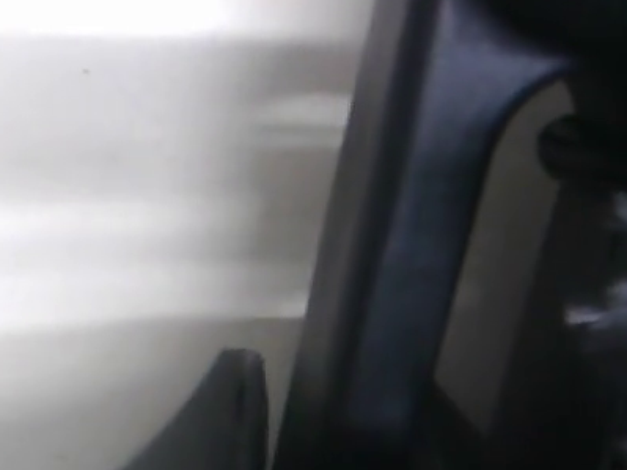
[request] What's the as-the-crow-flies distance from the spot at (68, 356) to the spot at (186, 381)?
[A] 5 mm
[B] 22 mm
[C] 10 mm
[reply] B
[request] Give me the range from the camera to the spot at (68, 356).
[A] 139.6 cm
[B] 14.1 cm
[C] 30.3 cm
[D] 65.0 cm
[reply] B
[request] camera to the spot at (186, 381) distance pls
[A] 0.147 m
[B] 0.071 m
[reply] A
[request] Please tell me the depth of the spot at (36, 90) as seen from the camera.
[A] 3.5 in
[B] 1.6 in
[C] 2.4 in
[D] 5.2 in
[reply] D
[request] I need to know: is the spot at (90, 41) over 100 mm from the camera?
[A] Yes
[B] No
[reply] A
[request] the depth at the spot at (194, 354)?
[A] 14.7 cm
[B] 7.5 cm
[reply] A
